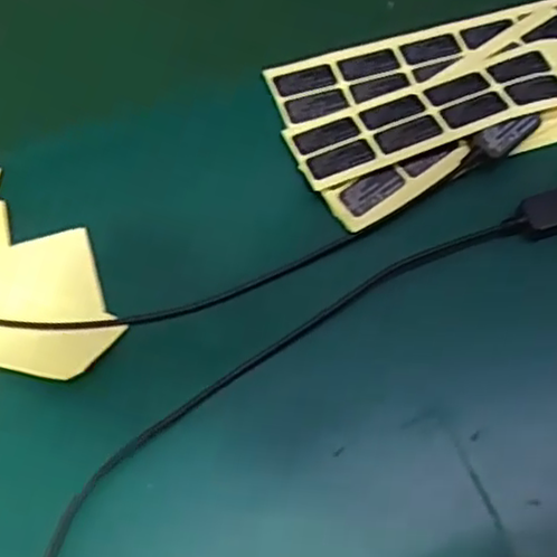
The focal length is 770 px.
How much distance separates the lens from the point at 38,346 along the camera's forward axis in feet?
1.24

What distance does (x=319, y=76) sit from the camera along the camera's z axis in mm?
466

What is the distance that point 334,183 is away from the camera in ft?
1.38

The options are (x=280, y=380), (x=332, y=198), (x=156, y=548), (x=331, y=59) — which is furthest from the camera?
(x=331, y=59)

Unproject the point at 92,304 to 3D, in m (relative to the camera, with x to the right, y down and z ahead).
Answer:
(-0.094, 0.013, 0.394)

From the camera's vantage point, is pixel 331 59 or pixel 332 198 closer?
pixel 332 198

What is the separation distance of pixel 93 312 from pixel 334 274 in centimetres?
12.4

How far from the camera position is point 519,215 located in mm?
414

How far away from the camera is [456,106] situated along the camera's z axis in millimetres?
440

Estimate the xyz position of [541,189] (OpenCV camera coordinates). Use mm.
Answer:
(145, -49, 423)

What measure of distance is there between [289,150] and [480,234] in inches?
4.54

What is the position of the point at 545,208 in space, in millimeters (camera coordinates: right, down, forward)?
(145, -38, 417)

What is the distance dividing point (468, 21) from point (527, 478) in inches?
11.31

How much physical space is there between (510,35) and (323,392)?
0.848ft

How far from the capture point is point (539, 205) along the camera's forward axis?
417 millimetres

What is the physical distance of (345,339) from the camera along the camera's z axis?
390 mm

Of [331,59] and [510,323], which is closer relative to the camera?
[510,323]

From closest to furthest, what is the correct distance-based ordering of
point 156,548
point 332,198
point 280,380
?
1. point 156,548
2. point 280,380
3. point 332,198

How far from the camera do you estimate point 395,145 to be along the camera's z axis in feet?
1.42

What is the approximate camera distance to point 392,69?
1.542 ft

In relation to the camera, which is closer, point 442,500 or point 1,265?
point 442,500

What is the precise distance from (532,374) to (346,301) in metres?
0.10
